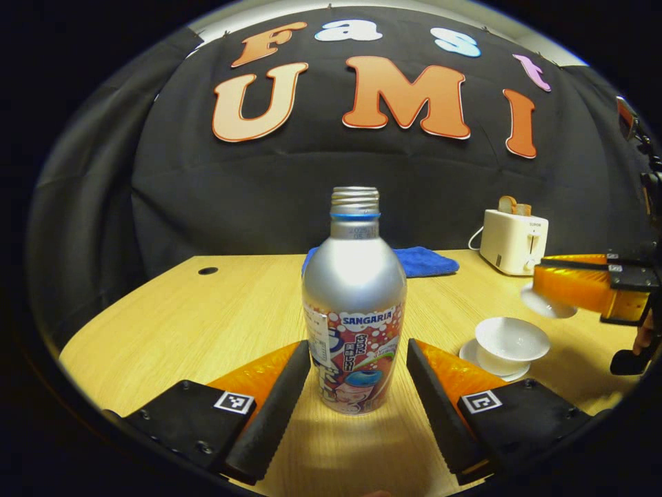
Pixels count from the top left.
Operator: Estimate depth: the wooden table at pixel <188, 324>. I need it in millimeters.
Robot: 259
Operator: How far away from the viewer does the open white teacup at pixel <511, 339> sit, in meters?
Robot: 0.14
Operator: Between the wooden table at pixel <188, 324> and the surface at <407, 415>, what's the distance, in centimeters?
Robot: 31
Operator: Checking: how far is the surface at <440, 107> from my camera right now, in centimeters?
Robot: 42
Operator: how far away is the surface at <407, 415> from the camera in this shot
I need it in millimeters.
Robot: 124
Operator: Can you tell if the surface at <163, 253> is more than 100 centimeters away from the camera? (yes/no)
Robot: No.
